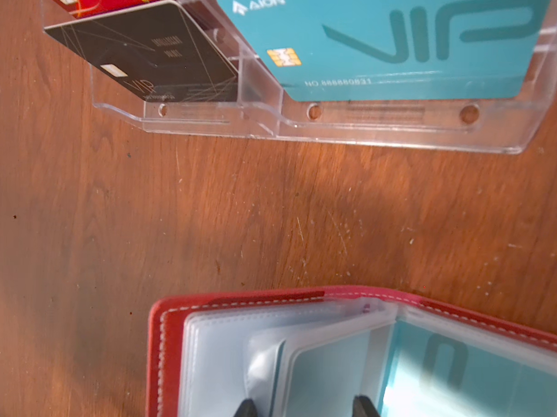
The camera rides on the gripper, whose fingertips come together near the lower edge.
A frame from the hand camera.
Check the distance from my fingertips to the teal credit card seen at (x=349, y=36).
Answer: Approximately 10.9 centimeters.
